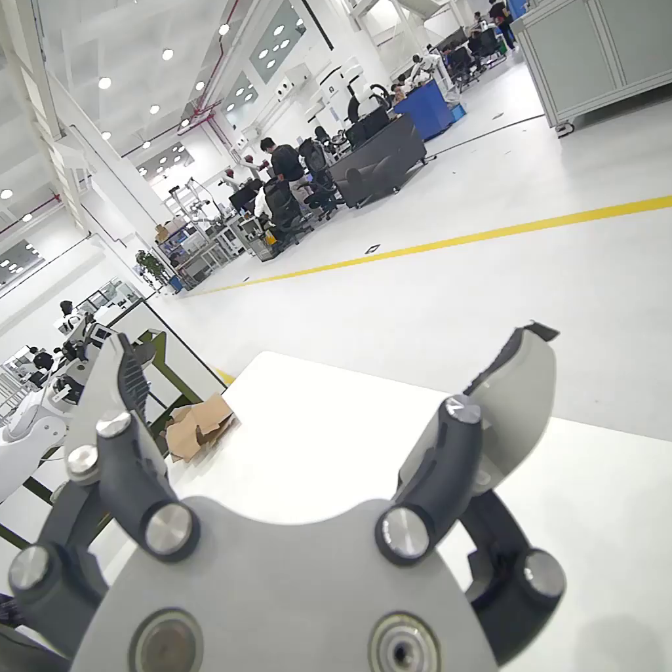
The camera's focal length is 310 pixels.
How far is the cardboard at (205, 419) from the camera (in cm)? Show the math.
True size: about 14.7 cm
Opposite edges: (168, 444), (228, 405)
Size in the image = sqrt((228 - 168)^2 + (444 - 405)^2) = 72 px
Depth = focal length * true size / size in the image = 310 * 14.7 / 72 = 63.3 cm
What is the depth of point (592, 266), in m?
1.147
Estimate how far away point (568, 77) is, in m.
1.831
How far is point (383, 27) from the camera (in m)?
4.356
